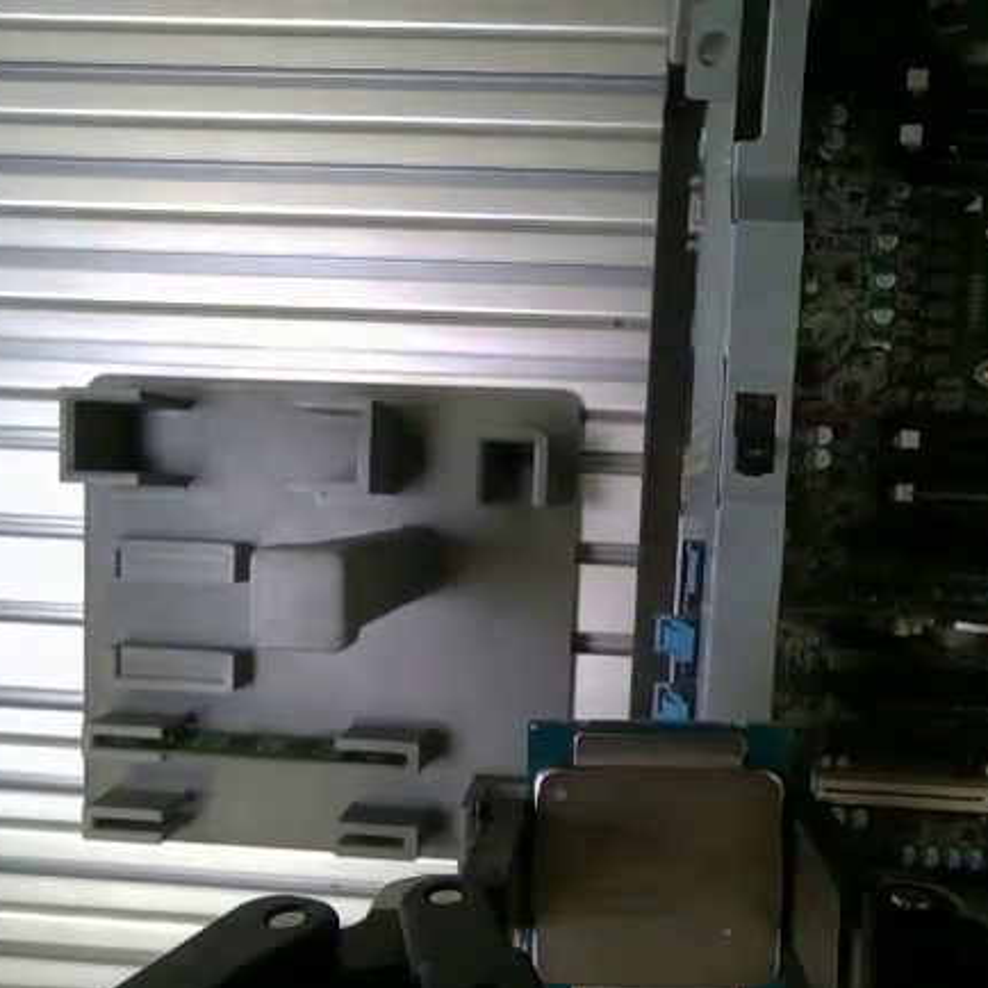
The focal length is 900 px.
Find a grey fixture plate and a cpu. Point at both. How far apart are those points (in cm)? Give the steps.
Grey fixture plate: pixel (313, 618), depth ~ 25.3 cm
Cpu: pixel (656, 879), depth ~ 15.5 cm
Gap in the image plane ~ 9.7 cm
Depth gap = 25.3 - 15.5 = 9.8 cm
Straight-line distance = sqrt(gap in the image plane**2 + depth gap**2) = sqrt(9.7**2 + 9.8**2) = 13.8 cm
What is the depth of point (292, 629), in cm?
25.4
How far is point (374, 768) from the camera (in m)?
0.376
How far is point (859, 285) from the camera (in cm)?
35.7
